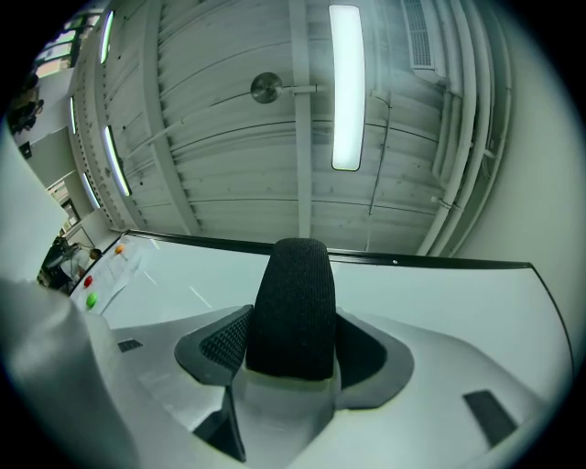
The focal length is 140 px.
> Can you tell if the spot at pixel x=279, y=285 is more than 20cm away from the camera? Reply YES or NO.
NO
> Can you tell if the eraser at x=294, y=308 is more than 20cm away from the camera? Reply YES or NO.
NO
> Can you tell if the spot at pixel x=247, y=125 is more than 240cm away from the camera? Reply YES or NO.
NO
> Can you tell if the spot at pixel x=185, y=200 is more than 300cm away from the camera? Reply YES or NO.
NO
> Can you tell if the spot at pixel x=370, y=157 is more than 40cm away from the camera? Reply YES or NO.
YES
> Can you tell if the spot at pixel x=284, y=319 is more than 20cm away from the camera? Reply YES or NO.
NO
